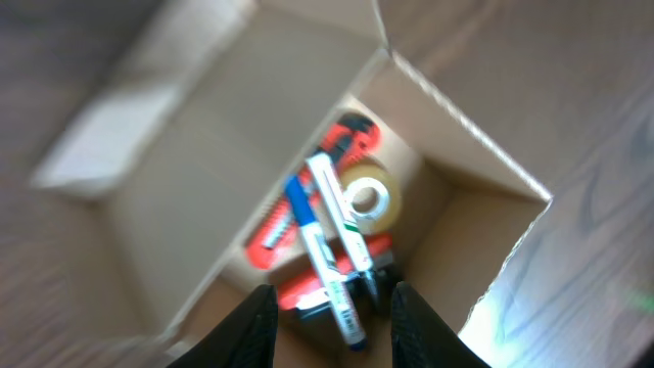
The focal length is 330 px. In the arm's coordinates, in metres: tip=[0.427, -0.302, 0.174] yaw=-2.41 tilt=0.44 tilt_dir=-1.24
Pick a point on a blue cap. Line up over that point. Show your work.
Blue cap: pixel (305, 218)
Where the gripper would land: (289, 214)
Error right in the picture ≈ 0.010 m
Error up in the picture ≈ 0.001 m
Picture right, in the arm's axes = (cos(yaw), sin(yaw)) = (cos(-2.41), sin(-2.41)) = (-0.744, -0.668)
Picture up, in the arm's axes = (-sin(yaw), cos(yaw)) = (0.668, -0.744)
Move = error right · picture right + error up · picture up = 0.010 · (-0.744, -0.668) + 0.001 · (0.668, -0.744) = (-0.007, -0.007) m
New position = tip + move = (0.427, -0.302) + (-0.007, -0.007) = (0.420, -0.309) m
Distance to move = √((-0.007)² + (-0.007)²) = 0.010 m
Lined up to begin with (within 0.02 m)? 0.010 < 0.02, so yes
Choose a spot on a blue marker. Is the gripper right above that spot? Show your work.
Blue marker: pixel (321, 256)
Where the gripper would land: (289, 214)
Error right in the picture ≈ 0.021 m
Error up in the picture ≈ -0.027 m
Picture right, in the arm's axes = (cos(yaw), sin(yaw)) = (cos(-2.41), sin(-2.41)) = (-0.744, -0.668)
Picture up, in the arm's axes = (-sin(yaw), cos(yaw)) = (0.668, -0.744)
Move = error right · picture right + error up · picture up = 0.021 · (-0.744, -0.668) + (-0.027) · (0.668, -0.744) = (-0.034, 0.006) m
New position = tip + move = (0.427, -0.302) + (-0.034, 0.006) = (0.393, -0.296) m
Distance to move = √((-0.034)² + 0.006²) = 0.035 m
Lined up (within 0.02 m)? 0.035 ≥ 0.02, so no
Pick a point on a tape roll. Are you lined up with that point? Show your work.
Tape roll: pixel (364, 177)
Where the gripper would land: (289, 214)
Error right in the picture ≈ 0.057 m
Error up in the picture ≈ 0.031 m
Picture right, in the arm's axes = (cos(yaw), sin(yaw)) = (cos(-2.41), sin(-2.41)) = (-0.744, -0.668)
Picture up, in the arm's axes = (-sin(yaw), cos(yaw)) = (0.668, -0.744)
Move = error right · picture right + error up · picture up = 0.057 · (-0.744, -0.668) + 0.031 · (0.668, -0.744) = (-0.022, -0.061) m
New position = tip + move = (0.427, -0.302) + (-0.022, -0.061) = (0.405, -0.363) m
Distance to move = √((-0.022)² + (-0.061)²) = 0.065 m
Lined up (within 0.02 m)? 0.065 ≥ 0.02, so no
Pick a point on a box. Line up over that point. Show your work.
Box: pixel (308, 65)
Where the gripper would land: (289, 214)
Error right in the picture ≈ 0.005 m
Error up in the picture ≈ 0.096 m
Picture right, in the arm's axes = (cos(yaw), sin(yaw)) = (cos(-2.41), sin(-2.41)) = (-0.744, -0.668)
Picture up, in the arm's axes = (-sin(yaw), cos(yaw)) = (0.668, -0.744)
Move = error right · picture right + error up · picture up = 0.005 · (-0.744, -0.668) + 0.096 · (0.668, -0.744) = (0.060, -0.075) m
New position = tip + move = (0.427, -0.302) + (0.060, -0.075) = (0.487, -0.377) m
Distance to move = √(0.060² + (-0.075)²) = 0.096 m
Lined up to begin with (within 0.02 m)? 0.096 ≥ 0.02, so no
